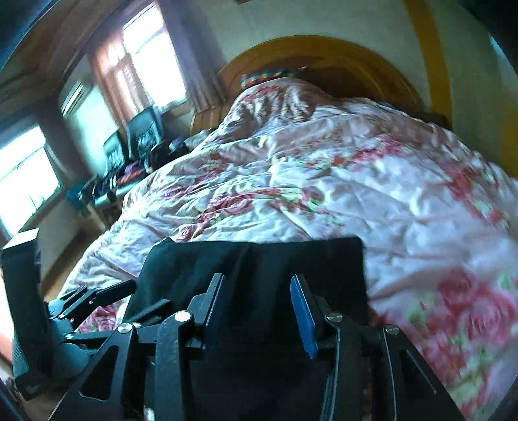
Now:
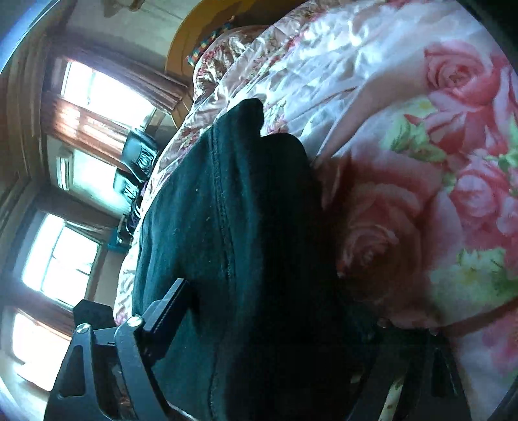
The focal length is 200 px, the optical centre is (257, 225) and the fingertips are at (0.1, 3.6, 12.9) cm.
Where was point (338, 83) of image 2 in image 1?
[390, 243]
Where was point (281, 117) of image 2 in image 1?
[337, 234]
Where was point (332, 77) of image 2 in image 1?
[388, 233]
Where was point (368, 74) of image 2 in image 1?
[412, 254]
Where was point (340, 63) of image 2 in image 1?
[397, 223]
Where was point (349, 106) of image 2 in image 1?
[395, 279]
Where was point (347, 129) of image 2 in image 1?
[387, 292]
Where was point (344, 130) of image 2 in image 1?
[386, 291]
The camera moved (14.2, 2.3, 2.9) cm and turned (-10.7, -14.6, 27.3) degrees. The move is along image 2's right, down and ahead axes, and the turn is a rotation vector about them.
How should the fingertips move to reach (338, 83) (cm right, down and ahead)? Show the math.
Match in image 1: (390, 243)
Lens distortion: too large to triangulate
Estimated depth ≈ 14.5 cm
Right of the camera ≈ 7.9 cm
Down from the camera ≈ -13.8 cm
From the fingertips = (right, down, depth) - fingertips = (7.9, -13.8, 14.5) - (0.1, 3.6, 12.9) = (7.8, -17.4, 1.6) cm
If I closed now, would that point be between the fingertips? no
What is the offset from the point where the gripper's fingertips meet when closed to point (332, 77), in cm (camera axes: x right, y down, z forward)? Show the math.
Match in image 1: (388, 233)
Lens distortion: too large to triangulate
Estimated depth ≈ 15.4 cm
Right of the camera ≈ 7.9 cm
Down from the camera ≈ -15.5 cm
From the fingertips = (right, down, depth) - fingertips = (7.9, -15.5, 15.4) - (0.1, 3.6, 12.9) = (7.8, -19.1, 2.5) cm
If I closed now, would that point be between the fingertips? no
